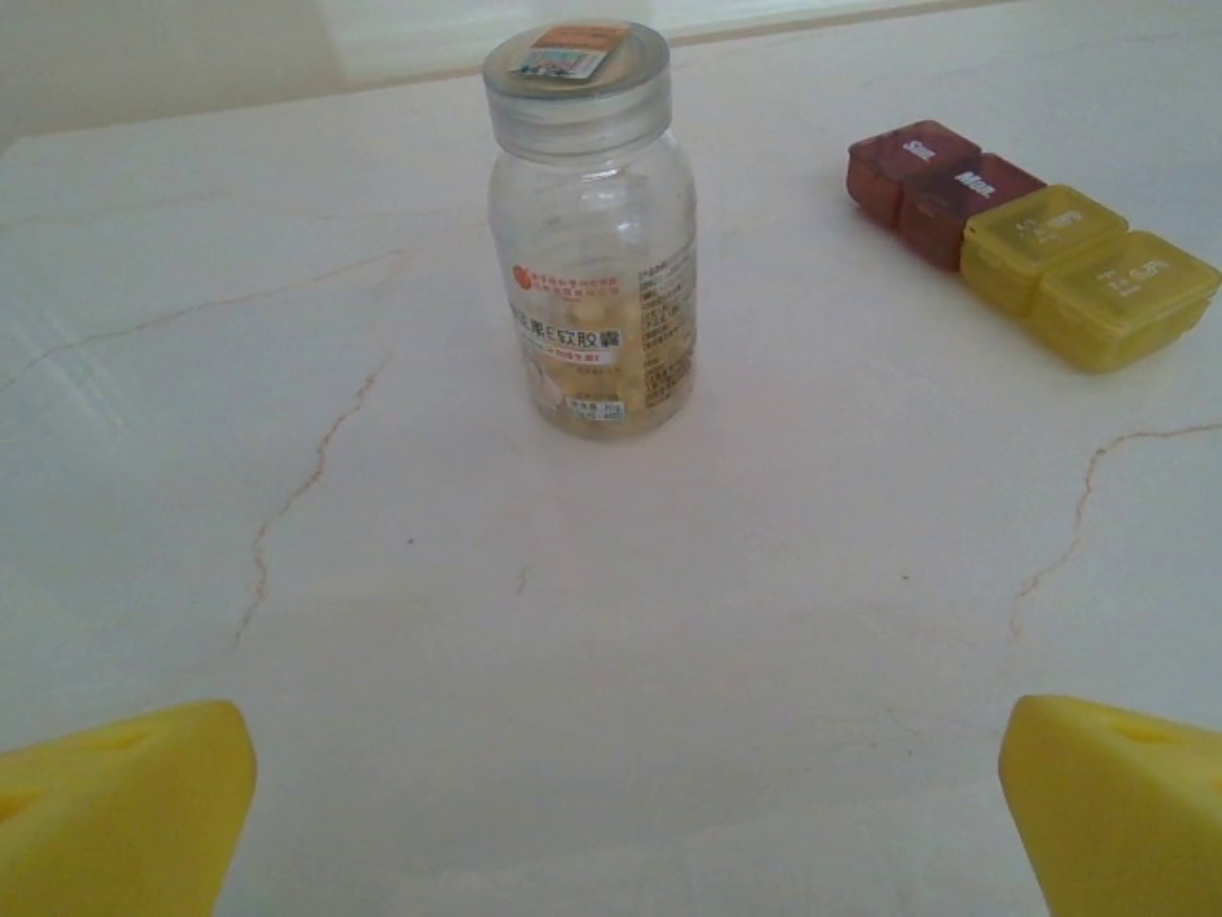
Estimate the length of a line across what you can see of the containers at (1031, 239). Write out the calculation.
True size: about 4.1 cm
Edge pixels: (974, 289), (1083, 195)
Size in the image = sqrt((1083 - 974)^2 + (289 - 195)^2) = 144 px
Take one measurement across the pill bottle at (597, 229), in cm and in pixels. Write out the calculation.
True size: about 4.7 cm
Edge pixels: (494, 238), (696, 222)
Size in the image = sqrt((696 - 494)^2 + (238 - 222)^2) = 203 px
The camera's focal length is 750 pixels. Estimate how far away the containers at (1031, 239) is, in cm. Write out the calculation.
Depth = focal length * true size / size in the image = 750 * 4.1 / 144 = 21.4 cm
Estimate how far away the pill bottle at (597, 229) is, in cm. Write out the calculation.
Depth = focal length * true size / size in the image = 750 * 4.7 / 203 = 17.4 cm
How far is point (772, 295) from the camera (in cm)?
24.8
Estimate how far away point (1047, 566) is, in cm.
17.5
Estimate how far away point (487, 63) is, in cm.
15.5
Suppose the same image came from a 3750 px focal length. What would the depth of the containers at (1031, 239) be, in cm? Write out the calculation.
Depth = focal length * true size / size in the image = 3750 * 4.1 / 144 = 106.8 cm
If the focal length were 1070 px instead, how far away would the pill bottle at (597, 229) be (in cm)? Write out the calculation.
Depth = focal length * true size / size in the image = 1070 * 4.7 / 203 = 24.8 cm
